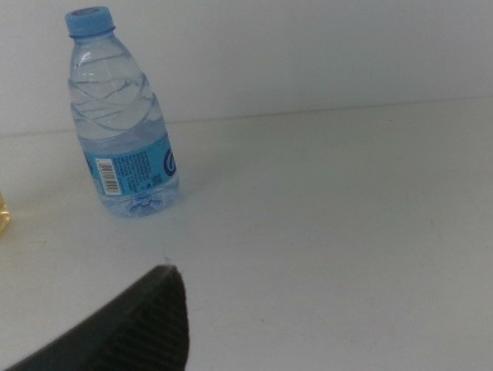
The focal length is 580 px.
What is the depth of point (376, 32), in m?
0.60
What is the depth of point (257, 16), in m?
0.59
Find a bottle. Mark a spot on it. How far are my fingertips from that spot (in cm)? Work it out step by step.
Where the fingertips would meet: pixel (360, 314), depth ≈ 11.9 cm
Bottle: pixel (116, 109), depth ≈ 44.2 cm
Ahead = object depth - fingertip depth = 44.2 - 11.9 = 32.3 cm
Right of the fingertips ≈ -16.4 cm
Down from the fingertips ≈ -6.8 cm
Distance = √(ahead² + right² + down²) = √(32.3² + (-16.4)² + (-6.8)²) = 36.9 cm
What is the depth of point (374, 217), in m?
0.45
